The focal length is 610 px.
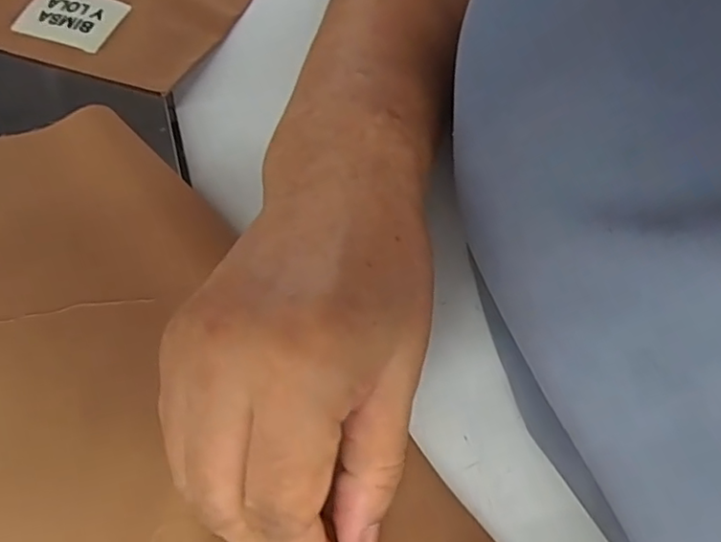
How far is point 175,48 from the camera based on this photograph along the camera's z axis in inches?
13.14

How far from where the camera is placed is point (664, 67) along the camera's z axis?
6.54 inches

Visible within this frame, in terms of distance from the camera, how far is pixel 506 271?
0.194 meters

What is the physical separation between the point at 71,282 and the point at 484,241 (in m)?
0.177

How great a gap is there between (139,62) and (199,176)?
7.5cm

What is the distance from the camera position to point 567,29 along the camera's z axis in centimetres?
18.4

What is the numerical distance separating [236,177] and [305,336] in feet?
0.572

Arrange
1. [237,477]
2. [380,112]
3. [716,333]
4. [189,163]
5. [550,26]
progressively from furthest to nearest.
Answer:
[189,163] > [380,112] > [550,26] > [237,477] > [716,333]

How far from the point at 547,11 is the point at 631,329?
0.100 m

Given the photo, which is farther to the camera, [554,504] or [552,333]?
[554,504]

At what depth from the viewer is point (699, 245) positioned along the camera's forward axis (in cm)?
14.6

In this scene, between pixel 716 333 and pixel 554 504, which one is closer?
pixel 716 333

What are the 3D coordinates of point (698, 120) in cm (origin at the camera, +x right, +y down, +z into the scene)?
(8.5, -3.9, 15.9)

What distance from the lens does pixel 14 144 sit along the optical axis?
294 millimetres

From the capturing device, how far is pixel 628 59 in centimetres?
17.2

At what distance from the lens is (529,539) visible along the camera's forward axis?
0.773ft

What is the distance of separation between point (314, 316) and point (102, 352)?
0.125 m

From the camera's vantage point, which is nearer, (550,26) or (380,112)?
(550,26)

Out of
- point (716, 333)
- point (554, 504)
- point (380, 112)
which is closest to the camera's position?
point (716, 333)

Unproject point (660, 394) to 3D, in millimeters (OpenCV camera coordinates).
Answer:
(75, 30, 160)

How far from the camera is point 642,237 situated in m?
0.156

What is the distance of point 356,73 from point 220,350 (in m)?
0.121

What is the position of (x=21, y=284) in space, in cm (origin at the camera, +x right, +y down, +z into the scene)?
(-15.0, 0.6, 25.9)
